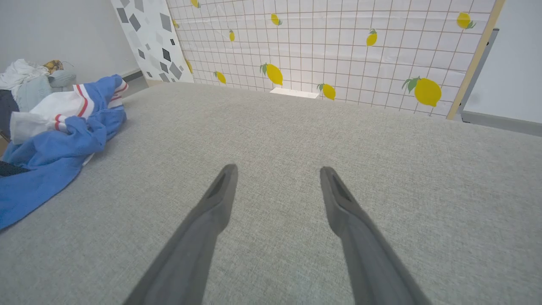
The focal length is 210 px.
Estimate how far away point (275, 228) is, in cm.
15.4
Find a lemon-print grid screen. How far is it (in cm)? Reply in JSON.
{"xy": [338, 42], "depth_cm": 66.7}
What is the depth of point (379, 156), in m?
0.205
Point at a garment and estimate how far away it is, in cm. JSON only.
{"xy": [54, 143], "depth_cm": 23.5}
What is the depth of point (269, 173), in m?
0.199
